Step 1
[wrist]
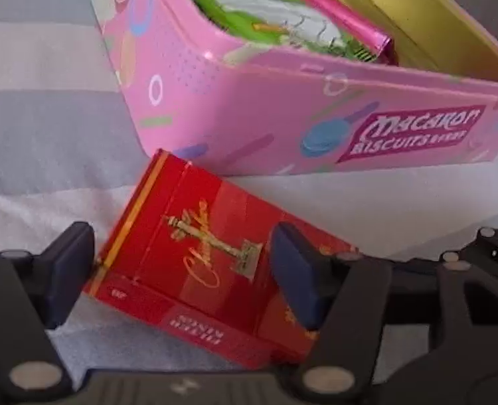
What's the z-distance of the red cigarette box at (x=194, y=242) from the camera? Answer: The distance from the camera to the red cigarette box at (x=194, y=242) comes out to 150 mm.
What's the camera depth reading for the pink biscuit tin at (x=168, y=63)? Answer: The camera sees the pink biscuit tin at (x=168, y=63) at a depth of 196 mm.
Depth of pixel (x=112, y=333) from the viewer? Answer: The camera sees pixel (x=112, y=333) at a depth of 160 mm.
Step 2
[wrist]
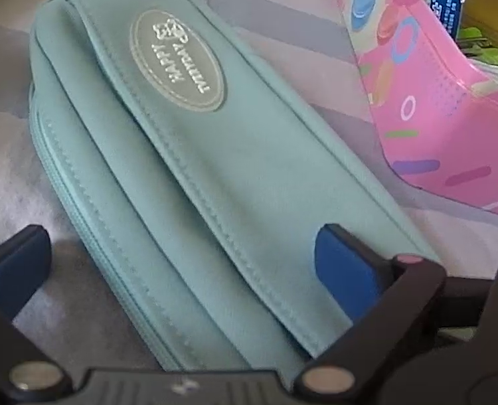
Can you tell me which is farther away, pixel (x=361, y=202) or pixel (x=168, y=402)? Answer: Between pixel (x=168, y=402) and pixel (x=361, y=202), the one that lies farther from the camera is pixel (x=361, y=202).
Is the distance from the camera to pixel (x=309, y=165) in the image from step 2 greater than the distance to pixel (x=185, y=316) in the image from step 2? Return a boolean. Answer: True
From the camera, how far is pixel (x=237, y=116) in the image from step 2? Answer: Pixel (x=237, y=116) in the image from step 2 is at a depth of 177 mm.
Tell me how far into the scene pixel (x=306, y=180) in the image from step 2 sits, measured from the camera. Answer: The depth of pixel (x=306, y=180) in the image from step 2 is 170 mm.
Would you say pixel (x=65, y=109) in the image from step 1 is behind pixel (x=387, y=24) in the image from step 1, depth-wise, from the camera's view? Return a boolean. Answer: False
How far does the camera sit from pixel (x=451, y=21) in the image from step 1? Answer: Looking through the camera, pixel (x=451, y=21) in the image from step 1 is about 405 mm away.
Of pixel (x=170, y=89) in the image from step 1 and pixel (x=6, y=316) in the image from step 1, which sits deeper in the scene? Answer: When pixel (x=170, y=89) in the image from step 1 and pixel (x=6, y=316) in the image from step 1 are compared by camera distance, the farther is pixel (x=170, y=89) in the image from step 1.
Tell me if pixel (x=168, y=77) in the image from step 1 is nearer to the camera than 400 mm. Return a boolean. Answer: True
